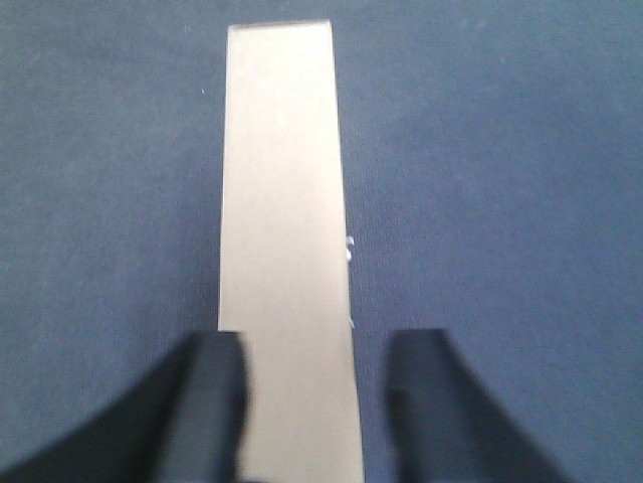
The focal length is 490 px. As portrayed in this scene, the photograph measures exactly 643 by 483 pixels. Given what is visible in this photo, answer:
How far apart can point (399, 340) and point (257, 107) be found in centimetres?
12.9

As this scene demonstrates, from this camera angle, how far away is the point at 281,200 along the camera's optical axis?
0.185m

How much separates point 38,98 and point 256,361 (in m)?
0.359

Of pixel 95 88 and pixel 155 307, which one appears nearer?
pixel 155 307

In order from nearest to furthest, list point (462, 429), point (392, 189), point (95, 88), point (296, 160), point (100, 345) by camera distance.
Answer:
point (462, 429) → point (296, 160) → point (100, 345) → point (392, 189) → point (95, 88)

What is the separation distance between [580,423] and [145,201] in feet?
1.088

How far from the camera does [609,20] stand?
0.453 metres

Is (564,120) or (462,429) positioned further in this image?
(564,120)

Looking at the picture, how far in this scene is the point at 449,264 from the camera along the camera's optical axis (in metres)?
0.358

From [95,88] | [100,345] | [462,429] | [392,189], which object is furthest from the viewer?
[95,88]

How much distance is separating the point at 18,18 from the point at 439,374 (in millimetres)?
509

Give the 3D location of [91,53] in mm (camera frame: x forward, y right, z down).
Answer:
(432, -194, -145)

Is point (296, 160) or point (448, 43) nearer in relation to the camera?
point (296, 160)

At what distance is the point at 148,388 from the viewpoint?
0.085 metres

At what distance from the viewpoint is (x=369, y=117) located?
0.407 meters

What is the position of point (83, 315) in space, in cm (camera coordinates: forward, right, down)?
(34.0, -15.8, 6.4)

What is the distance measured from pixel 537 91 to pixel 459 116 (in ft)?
0.235

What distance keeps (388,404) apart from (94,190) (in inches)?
13.63

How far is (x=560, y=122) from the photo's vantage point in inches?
16.07

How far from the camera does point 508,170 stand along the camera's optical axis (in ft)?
1.277

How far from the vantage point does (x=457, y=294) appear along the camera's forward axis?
34.9 centimetres

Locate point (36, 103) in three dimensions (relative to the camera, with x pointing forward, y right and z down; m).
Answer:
(0.412, -0.230, -0.097)

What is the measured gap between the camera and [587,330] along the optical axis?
0.339 meters
